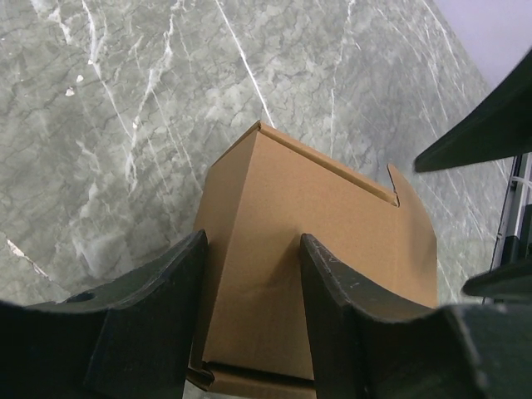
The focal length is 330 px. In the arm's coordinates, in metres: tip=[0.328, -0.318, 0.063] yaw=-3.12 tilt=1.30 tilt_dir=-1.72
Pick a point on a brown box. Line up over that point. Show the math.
Brown box: pixel (274, 190)
Where the gripper would land: (252, 240)
Gap right in the picture ≈ 0.004 m
Gap up in the picture ≈ 0.022 m
Picture right, in the arm's axes = (cos(yaw), sin(yaw)) = (cos(-3.12), sin(-3.12)) = (-1.000, -0.022)
Picture up, in the arm's axes = (-sin(yaw), cos(yaw)) = (0.022, -1.000)
Move = gap right × picture right + gap up × picture up = 0.004 × (-1.000, -0.022) + 0.022 × (0.022, -1.000) = (-0.004, -0.022) m
Goal = tip + move = (0.328, -0.318) + (-0.004, -0.022) = (0.324, -0.340) m
Length of the move = √((-0.004)² + (-0.022)²) = 0.022 m
Lined up before moving (within 0.02 m)? 0.022 ≥ 0.02, so no
